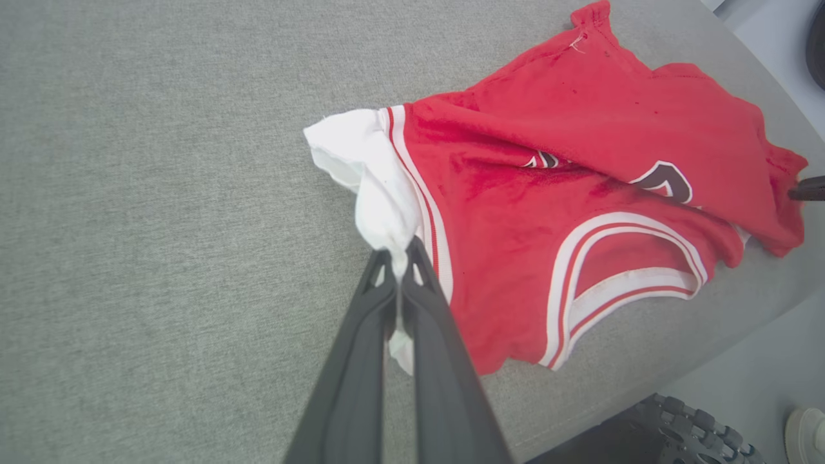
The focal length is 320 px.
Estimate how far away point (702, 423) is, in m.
0.369
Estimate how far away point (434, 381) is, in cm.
6.3
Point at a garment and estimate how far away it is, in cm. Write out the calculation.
Pixel: (600, 176)
Endpoints: (511, 62), (630, 301)
Apparent size = √((630 − 511)² + (301 − 62)²) = 267 px
Actual size ≈ 20.6 cm
Depth = focal length × actual size / apparent size = 320 × 20.6 / 267 = 24.7 cm
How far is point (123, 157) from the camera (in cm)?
17.5
